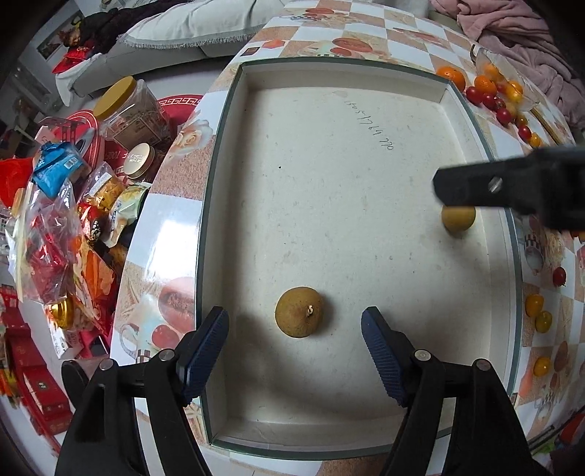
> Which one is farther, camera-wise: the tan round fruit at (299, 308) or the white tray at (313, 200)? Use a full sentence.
Between the tan round fruit at (299, 308) and the white tray at (313, 200), the one lying at greater depth is the white tray.
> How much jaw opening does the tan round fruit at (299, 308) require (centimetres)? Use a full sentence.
The physical width of the tan round fruit at (299, 308) comes out to 2.5 centimetres.
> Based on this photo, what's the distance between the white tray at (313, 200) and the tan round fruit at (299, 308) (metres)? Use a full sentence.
Going straight from the white tray at (313, 200) to the tan round fruit at (299, 308) covers 0.072 metres.
